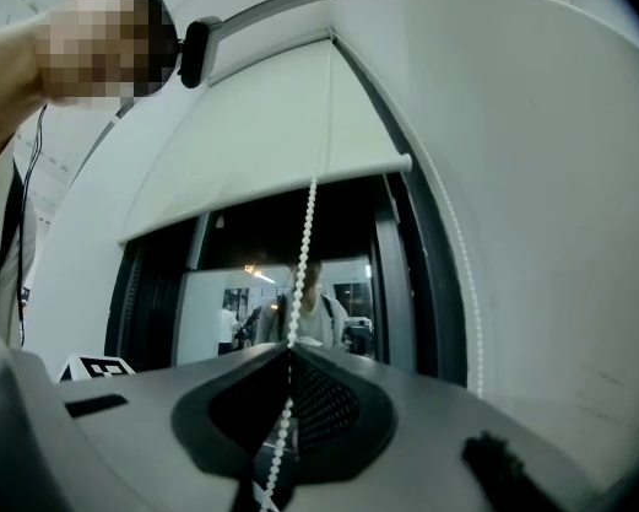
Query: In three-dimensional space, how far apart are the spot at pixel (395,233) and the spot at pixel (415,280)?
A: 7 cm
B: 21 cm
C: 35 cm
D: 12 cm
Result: A
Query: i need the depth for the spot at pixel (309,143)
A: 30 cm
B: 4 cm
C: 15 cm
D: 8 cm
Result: A
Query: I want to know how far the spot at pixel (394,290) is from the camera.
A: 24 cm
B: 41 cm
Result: A
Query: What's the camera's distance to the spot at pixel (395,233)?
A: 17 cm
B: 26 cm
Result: B
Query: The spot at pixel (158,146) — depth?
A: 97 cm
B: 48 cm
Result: B
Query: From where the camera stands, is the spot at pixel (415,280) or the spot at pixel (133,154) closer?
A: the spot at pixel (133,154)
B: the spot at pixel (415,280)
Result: B
